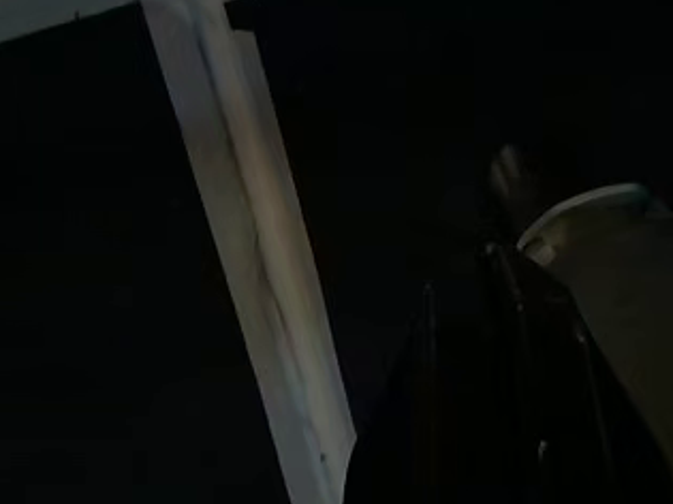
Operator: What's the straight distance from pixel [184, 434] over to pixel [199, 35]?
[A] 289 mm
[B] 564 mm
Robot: [A]
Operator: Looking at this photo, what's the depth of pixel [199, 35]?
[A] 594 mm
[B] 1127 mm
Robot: [A]
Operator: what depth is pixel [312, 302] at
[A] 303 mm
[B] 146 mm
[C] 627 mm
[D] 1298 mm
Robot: [C]
